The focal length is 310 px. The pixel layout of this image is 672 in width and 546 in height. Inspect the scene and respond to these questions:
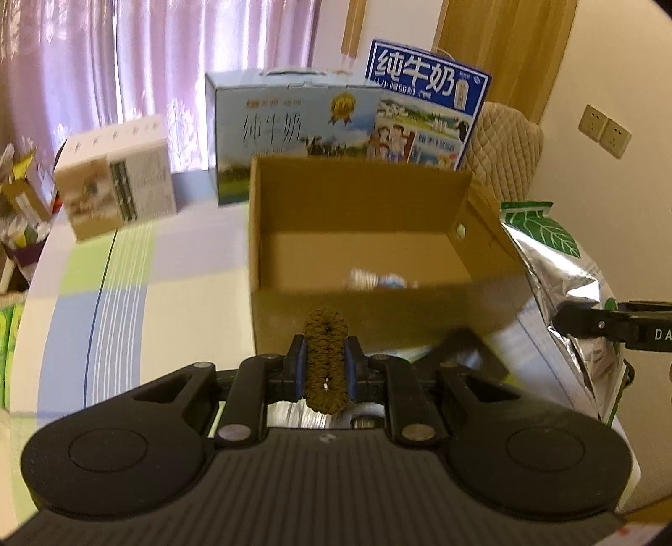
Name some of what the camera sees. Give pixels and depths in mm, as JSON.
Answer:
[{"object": "cardboard box", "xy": [361, 235], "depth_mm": 485}, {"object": "white carton", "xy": [116, 195], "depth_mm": 374}]

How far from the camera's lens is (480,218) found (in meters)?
0.43

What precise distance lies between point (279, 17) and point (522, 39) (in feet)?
3.02

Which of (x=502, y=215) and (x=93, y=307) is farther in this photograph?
(x=93, y=307)

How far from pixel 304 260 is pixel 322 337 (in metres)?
0.30

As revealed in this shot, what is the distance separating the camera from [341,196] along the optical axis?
43.1 cm

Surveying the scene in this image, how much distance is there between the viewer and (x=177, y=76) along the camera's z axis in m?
1.02

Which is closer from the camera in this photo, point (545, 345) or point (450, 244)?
point (545, 345)

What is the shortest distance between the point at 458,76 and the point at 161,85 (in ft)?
3.84

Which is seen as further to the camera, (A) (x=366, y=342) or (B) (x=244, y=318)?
(B) (x=244, y=318)

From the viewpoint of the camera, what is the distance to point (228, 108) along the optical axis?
37.5 cm

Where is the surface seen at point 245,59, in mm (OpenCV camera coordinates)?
(-349, -878, 1081)

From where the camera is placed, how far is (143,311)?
1.096 feet

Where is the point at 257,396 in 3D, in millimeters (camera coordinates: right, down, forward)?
(-18, 34, 76)

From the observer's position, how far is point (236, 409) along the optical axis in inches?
2.71

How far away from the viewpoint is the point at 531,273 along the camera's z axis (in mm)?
191

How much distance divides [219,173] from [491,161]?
0.67m

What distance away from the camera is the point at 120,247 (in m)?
0.39
